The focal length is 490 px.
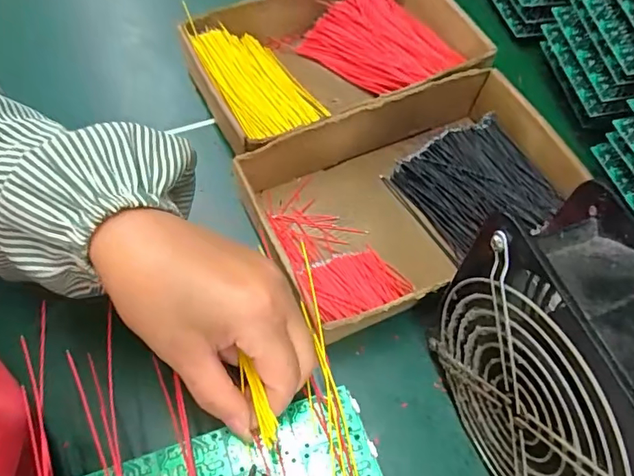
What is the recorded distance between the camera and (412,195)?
1.311 ft

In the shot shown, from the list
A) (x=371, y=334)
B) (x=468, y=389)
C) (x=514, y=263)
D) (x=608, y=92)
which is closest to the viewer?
(x=514, y=263)

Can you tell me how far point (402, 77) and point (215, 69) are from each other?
158 millimetres

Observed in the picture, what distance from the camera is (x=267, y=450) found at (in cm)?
24.4

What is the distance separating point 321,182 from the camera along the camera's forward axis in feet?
1.347

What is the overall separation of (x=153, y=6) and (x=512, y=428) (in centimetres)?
111.3

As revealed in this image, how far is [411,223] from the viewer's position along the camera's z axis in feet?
1.266

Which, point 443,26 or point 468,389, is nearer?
point 468,389

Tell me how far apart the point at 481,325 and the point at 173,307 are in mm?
152

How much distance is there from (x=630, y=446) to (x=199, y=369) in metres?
0.179

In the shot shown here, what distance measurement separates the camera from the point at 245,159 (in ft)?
1.200

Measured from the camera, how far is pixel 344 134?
39.7 centimetres

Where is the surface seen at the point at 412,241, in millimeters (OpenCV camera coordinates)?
(73, 5, 376)

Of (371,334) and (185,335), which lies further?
(371,334)

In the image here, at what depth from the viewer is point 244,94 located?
42.8 cm

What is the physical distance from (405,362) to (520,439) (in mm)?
99

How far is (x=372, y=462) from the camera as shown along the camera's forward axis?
0.240 meters

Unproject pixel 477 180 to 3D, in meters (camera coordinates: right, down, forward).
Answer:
(0.122, -0.040, 0.383)

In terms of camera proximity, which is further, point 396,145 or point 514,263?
point 396,145

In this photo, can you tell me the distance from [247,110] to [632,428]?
0.347 meters

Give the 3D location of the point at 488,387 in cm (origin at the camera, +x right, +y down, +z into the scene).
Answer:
(9.2, 8.1, 25.5)

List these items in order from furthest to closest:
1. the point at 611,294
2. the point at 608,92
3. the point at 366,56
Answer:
the point at 366,56
the point at 608,92
the point at 611,294

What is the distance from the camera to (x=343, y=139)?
401 millimetres
